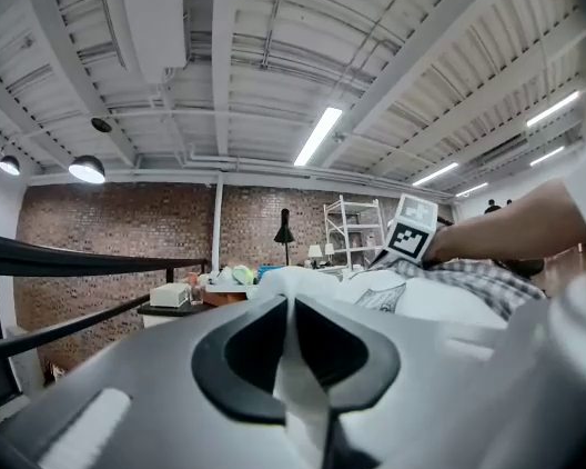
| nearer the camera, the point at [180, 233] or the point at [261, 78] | the point at [261, 78] |
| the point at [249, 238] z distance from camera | 2.9 m |
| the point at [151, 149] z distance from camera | 2.3 m |
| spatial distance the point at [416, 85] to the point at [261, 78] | 2.1 m |
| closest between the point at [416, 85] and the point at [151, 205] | the point at [416, 85] |
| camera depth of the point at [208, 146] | 2.5 m |
